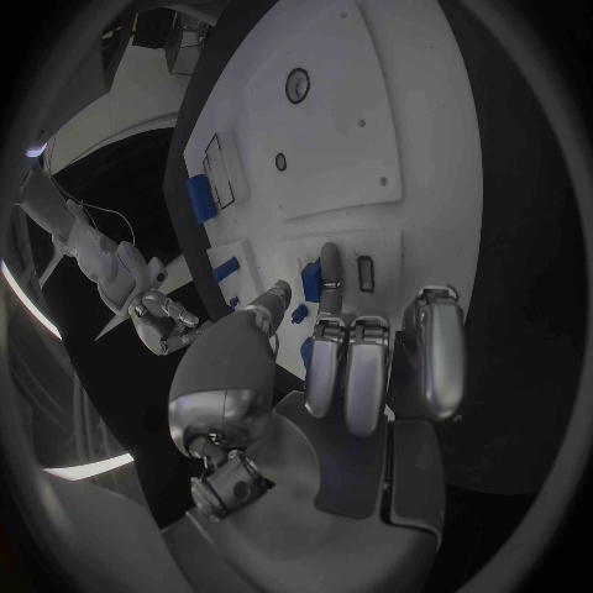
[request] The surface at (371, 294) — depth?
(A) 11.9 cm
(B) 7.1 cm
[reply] (A)
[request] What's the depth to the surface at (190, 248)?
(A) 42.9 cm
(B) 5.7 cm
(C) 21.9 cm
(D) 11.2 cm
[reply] (A)
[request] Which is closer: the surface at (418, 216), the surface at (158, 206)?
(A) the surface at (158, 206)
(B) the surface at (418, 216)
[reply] (B)
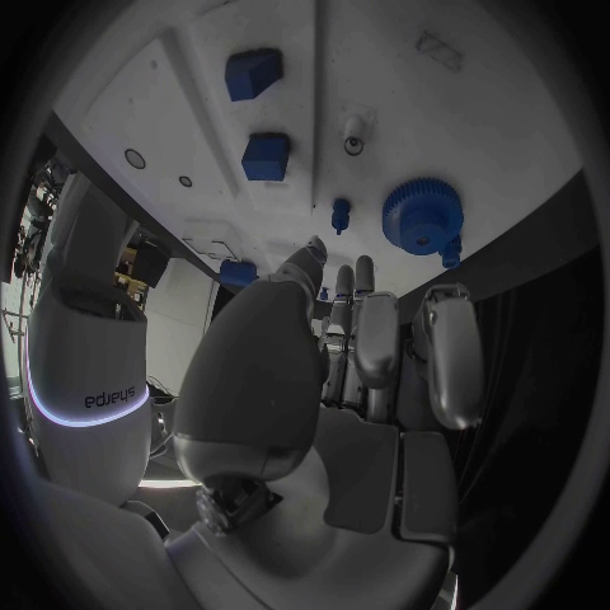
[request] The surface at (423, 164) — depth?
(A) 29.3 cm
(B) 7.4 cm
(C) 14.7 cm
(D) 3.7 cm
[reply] (B)
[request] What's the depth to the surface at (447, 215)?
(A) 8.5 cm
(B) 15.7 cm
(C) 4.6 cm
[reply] (A)
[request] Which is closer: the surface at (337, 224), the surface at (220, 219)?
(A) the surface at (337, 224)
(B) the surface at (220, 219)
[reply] (A)
